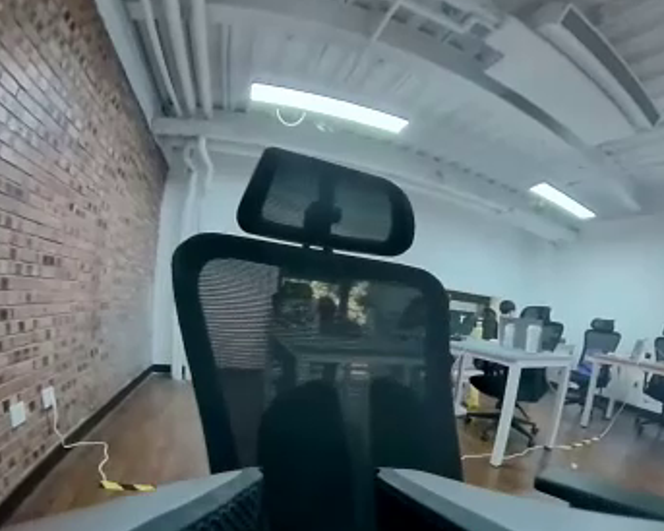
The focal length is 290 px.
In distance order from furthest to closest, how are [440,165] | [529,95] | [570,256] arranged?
1. [570,256]
2. [440,165]
3. [529,95]

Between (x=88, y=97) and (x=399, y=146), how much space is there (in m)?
2.991

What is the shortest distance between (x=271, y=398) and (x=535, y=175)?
4.282 m

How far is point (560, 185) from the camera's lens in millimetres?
3342

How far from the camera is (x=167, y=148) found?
8.893 feet

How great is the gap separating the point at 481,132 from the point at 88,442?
13.775ft

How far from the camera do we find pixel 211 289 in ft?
1.270

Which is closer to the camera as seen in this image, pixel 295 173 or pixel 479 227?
pixel 295 173

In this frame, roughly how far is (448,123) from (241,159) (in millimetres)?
2183

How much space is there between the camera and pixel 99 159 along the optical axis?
1.475m

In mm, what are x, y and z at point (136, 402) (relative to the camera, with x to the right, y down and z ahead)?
(-1570, 1030, 1864)

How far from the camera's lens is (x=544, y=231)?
3.963 metres

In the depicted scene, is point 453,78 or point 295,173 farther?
point 453,78

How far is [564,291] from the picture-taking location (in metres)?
3.903

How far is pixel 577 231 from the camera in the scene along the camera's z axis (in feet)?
13.085

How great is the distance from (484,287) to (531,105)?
105.65 inches

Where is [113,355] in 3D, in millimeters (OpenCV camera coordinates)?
(-1630, 603, 1767)

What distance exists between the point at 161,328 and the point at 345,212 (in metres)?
2.914

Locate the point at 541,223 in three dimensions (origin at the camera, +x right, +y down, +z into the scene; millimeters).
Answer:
(3013, -714, 3863)

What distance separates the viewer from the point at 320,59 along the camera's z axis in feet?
7.415

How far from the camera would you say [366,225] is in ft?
1.902

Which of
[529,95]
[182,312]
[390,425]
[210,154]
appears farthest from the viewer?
[210,154]

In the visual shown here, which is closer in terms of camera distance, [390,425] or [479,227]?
[390,425]
